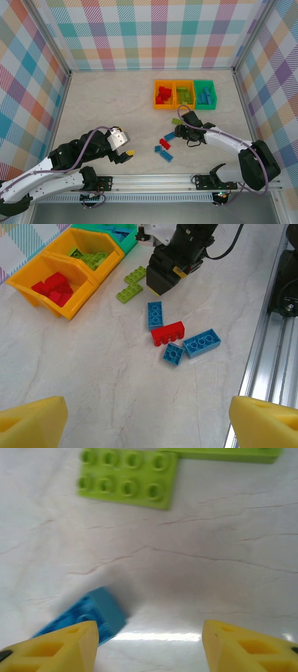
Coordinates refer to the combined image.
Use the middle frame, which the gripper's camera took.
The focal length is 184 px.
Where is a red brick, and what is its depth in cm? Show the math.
Location: (168, 333)
Edge pixels: (152, 338), (184, 328)
Span in pixels = √((184 - 152)² + (338 - 328)²) = 34 px
Physical span ≈ 6.4 cm
Depth = focal length · physical span / span in pixels = 184 · 6.4 / 34 = 34.6 cm
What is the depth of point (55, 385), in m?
0.358
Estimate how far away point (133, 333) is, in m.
0.395
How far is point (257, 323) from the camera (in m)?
0.367
